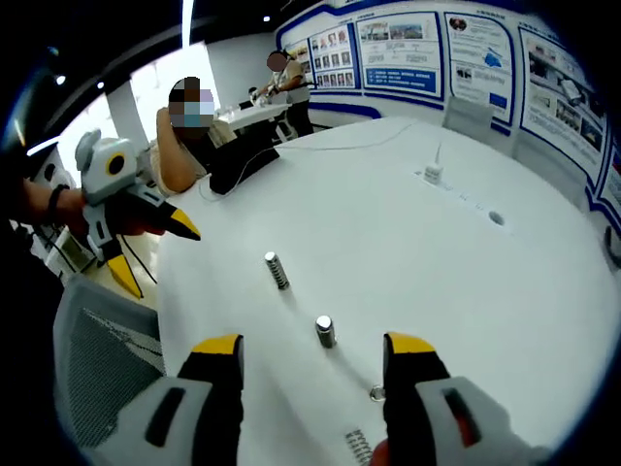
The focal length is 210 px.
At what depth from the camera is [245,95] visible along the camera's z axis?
127.36 inches

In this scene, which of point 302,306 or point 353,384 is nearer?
point 353,384

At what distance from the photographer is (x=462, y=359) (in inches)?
5.86

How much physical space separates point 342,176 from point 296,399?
423 millimetres

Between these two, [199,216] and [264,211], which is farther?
[199,216]

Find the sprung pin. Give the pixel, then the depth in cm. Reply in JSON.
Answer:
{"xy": [325, 331], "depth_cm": 15.8}

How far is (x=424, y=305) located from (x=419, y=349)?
0.495 ft

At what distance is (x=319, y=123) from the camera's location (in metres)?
3.390

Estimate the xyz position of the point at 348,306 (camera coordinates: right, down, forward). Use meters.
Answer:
(0.040, 0.076, 0.226)

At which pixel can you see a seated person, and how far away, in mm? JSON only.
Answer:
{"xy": [209, 136], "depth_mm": 717}

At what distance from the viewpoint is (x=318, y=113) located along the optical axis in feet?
10.569

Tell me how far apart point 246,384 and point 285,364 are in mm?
50

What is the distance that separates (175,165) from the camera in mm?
514

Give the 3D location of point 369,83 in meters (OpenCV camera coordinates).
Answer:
(0.708, -2.034, 1.995)

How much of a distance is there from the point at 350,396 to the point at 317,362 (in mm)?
51

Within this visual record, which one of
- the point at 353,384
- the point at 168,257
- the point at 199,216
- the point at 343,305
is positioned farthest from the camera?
the point at 199,216

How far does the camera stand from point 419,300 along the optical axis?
8.41 inches

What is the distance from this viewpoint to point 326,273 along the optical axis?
0.865 ft

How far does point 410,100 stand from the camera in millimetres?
1714
